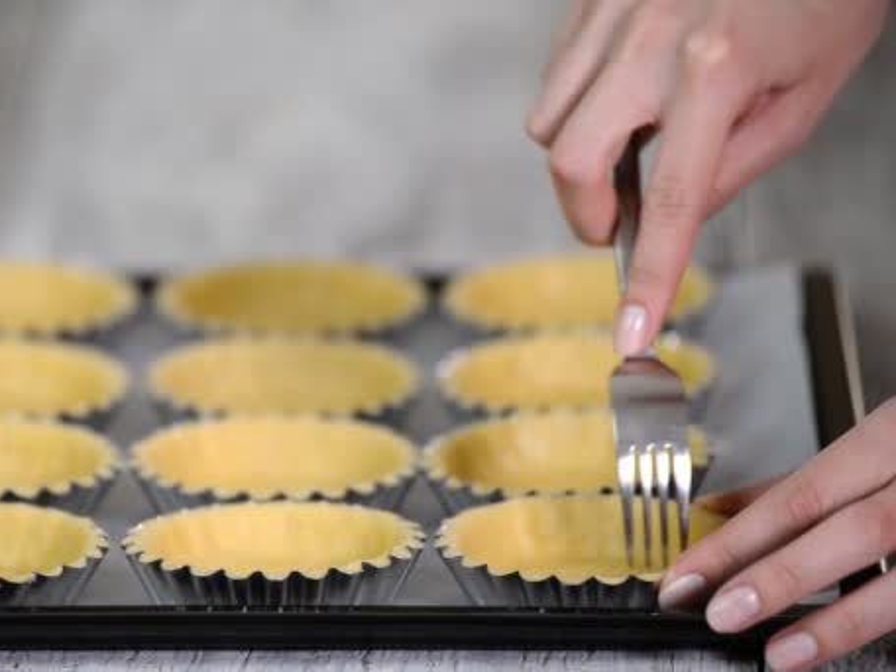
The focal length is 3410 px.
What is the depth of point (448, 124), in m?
1.65
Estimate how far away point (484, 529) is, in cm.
111.4
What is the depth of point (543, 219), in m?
1.52
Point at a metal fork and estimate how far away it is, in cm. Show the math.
Location: (645, 405)
Edges: (633, 134), (661, 566)
Apparent size = sqrt((661 - 633)^2 + (566 - 134)^2) = 433 px
Real size ≈ 13.7 cm
Depth = focal length * real size / apparent size = 3410 * 13.7 / 433 = 107.9 cm
